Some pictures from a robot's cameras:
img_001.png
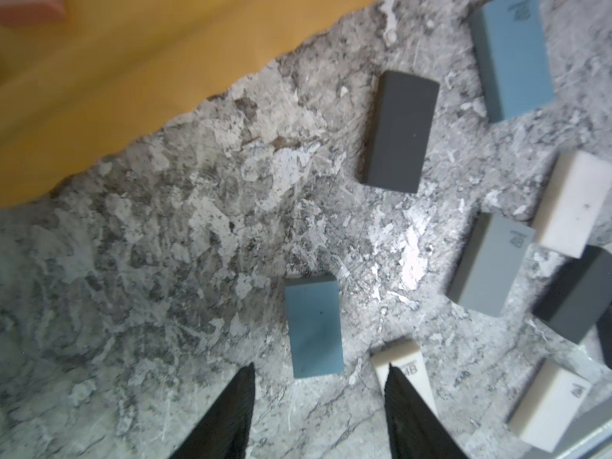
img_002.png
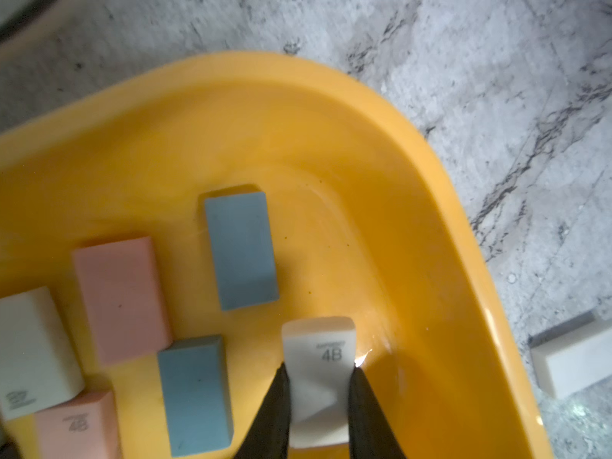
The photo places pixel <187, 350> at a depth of 10.3 cm.
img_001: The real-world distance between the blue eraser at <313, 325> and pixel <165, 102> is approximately 10.6 cm.
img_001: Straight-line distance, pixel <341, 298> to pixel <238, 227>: 5.9 cm.
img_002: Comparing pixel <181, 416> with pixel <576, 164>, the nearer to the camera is pixel <181, 416>.
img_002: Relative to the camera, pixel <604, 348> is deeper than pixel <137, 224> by 2.0 cm.
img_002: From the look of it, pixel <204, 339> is 10.9 cm from the camera.
